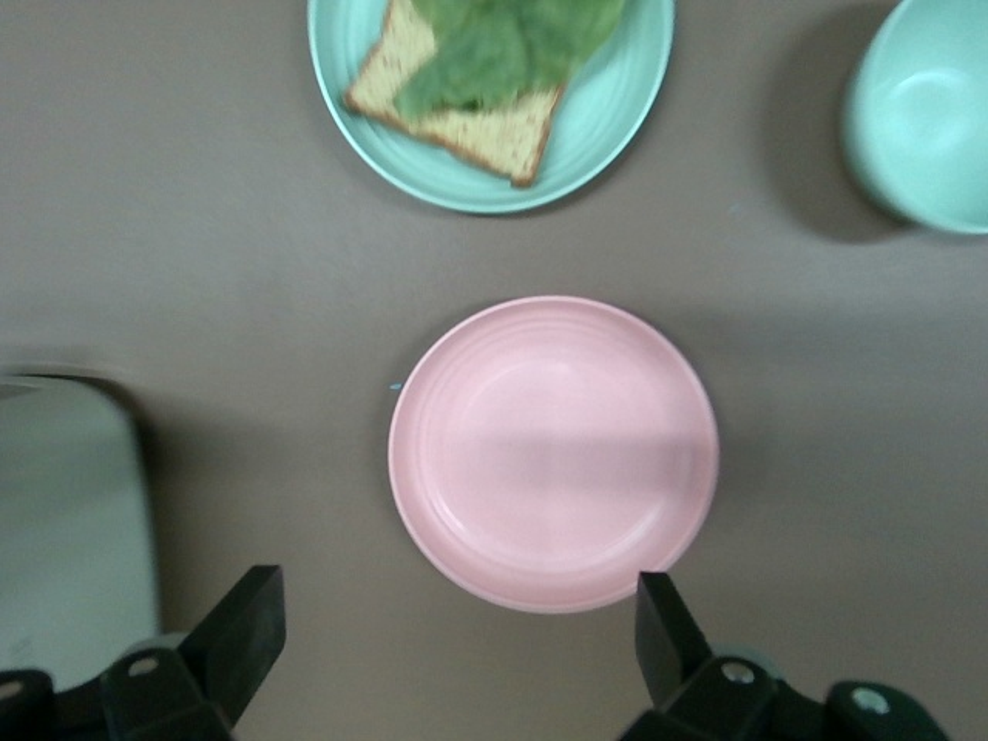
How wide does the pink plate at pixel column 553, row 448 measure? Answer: 20.5 cm wide.
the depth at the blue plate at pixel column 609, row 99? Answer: Depth: 34.4 cm.
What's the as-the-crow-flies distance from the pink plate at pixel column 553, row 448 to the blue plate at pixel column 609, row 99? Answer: I'd say 21.2 cm.
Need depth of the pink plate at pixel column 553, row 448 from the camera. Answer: 38.5 cm from the camera.
